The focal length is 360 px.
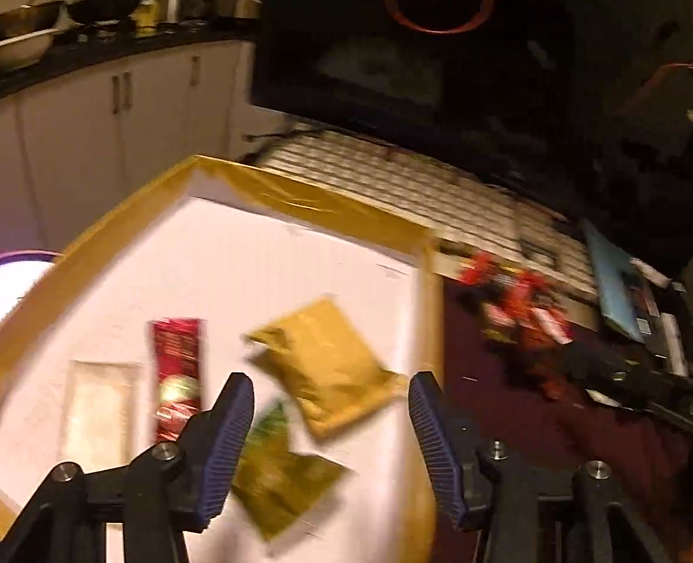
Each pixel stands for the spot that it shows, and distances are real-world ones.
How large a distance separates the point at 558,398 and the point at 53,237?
119.3cm

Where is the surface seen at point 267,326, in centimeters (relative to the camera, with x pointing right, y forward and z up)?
(-4.4, 20.0, -2.5)

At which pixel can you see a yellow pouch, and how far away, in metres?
[331, 365], 0.193 metres

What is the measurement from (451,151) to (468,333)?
9.83 inches

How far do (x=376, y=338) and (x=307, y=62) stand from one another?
0.334 meters

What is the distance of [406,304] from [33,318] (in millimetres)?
268

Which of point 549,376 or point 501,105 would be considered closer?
point 549,376

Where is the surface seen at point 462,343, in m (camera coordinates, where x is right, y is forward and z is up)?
(0.092, 0.277, -0.049)

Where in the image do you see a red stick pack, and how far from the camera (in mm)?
(178,371), 182 mm

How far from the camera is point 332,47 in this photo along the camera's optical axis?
0.362 metres

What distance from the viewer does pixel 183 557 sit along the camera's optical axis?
0.047 metres

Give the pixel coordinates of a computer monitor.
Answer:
(467, 17)

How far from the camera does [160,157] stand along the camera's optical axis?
47.42 inches

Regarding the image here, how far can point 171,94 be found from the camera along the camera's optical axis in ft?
3.639

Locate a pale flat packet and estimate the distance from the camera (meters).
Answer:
(101, 412), 0.145 meters

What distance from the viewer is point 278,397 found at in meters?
0.199

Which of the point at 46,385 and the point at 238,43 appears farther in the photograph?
the point at 238,43

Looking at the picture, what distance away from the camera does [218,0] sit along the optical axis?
130.7cm

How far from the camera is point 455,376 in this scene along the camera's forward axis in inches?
9.82

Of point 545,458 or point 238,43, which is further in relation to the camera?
point 238,43

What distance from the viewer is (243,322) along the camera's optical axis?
233 millimetres

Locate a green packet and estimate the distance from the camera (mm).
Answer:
(284, 480), 136 mm
